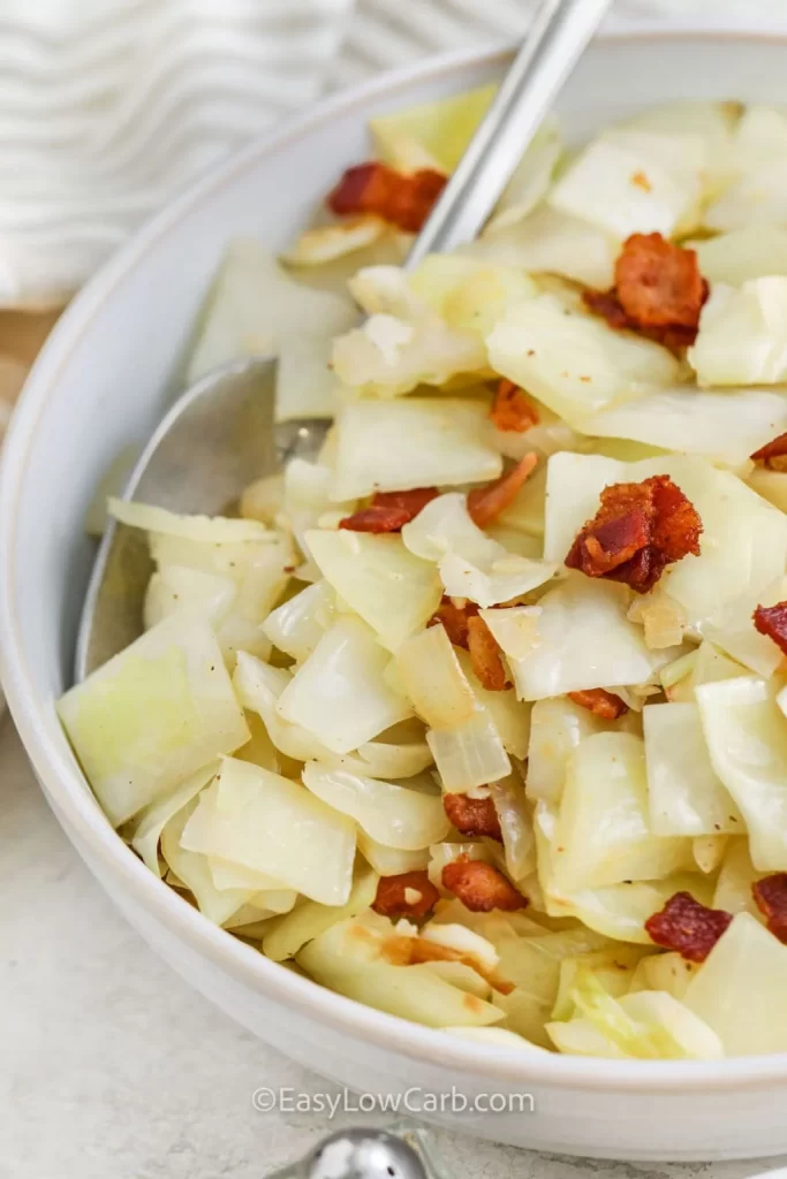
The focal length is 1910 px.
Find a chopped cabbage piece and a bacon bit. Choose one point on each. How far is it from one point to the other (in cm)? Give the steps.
Chopped cabbage piece: pixel (152, 716), depth ≈ 35.6 cm
Bacon bit: pixel (637, 533), depth ≈ 33.7 cm
Difference in the image plane ≈ 9.4 cm
Depth difference = 35.6 - 33.7 = 1.9 cm
Straight-line distance = sqrt(difference in the image plane^2 + depth difference^2) = sqrt(9.4^2 + 1.9^2) = 9.6 cm
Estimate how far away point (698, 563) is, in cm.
34.6
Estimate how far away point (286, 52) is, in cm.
46.5
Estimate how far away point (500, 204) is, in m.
0.436
